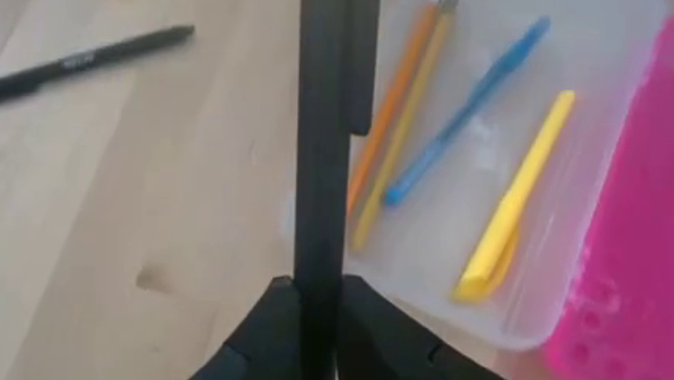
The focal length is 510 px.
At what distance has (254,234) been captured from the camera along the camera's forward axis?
27.5cm

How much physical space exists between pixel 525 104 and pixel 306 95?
25.4 centimetres

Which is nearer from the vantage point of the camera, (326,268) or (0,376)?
(326,268)

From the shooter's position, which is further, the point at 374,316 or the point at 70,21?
the point at 70,21

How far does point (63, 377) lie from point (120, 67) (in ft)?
0.614

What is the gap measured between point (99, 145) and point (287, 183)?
114 mm

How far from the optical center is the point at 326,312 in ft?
0.315

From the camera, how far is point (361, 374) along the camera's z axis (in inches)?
3.32

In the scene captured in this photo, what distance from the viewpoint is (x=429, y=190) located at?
0.951ft

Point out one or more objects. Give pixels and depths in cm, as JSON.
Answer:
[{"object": "black pen", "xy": [318, 96], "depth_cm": 8.9}]

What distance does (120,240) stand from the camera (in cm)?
26.8

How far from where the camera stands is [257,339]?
73 mm

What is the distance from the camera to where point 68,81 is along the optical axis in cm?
30.4

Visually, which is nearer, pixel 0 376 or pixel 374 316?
pixel 374 316

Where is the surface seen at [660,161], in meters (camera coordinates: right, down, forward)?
(0.177, -0.015, 0.305)

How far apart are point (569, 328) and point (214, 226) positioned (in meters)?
0.189

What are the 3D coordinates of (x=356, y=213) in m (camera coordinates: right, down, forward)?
(0.010, 0.013, 0.281)

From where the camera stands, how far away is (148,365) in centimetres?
24.5
